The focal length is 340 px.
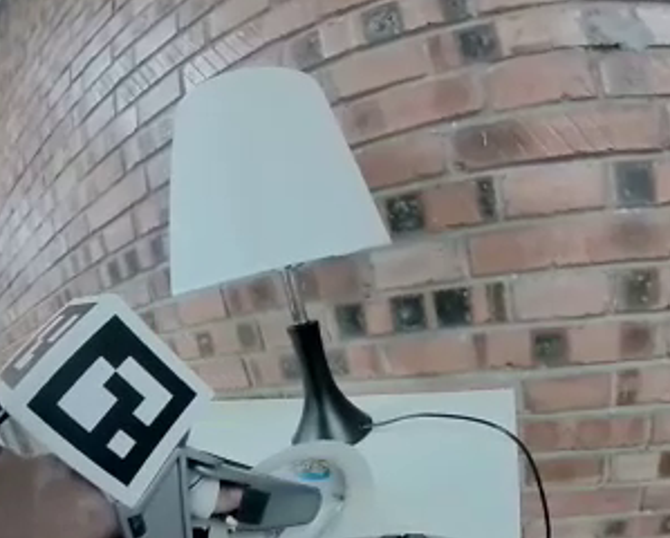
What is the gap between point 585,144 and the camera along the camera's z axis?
0.300 m

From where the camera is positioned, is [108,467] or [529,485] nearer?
[108,467]

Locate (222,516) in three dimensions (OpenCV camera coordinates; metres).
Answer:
(-0.065, 0.124, 0.146)

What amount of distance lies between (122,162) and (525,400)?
76.8cm

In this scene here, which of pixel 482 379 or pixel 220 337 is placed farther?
pixel 220 337

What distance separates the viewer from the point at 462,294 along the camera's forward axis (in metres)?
0.374

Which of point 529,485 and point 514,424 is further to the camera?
point 529,485

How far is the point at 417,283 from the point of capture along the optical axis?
397 millimetres

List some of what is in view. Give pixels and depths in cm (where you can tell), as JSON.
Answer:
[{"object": "roll", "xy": [301, 478]}, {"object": "brick wall", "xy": [644, 144], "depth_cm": 27.1}]

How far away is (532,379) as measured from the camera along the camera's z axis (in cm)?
34.0

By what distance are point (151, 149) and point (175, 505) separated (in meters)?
0.597

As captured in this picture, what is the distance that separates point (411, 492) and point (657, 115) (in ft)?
1.471

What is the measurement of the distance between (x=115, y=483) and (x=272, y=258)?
0.165 metres

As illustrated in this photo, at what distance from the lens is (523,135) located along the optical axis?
0.330 metres

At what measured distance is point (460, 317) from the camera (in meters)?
0.376

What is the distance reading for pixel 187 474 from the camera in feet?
0.413

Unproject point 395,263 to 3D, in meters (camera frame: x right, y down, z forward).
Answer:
(0.071, -0.008, 0.407)

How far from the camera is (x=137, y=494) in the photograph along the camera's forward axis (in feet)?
0.349
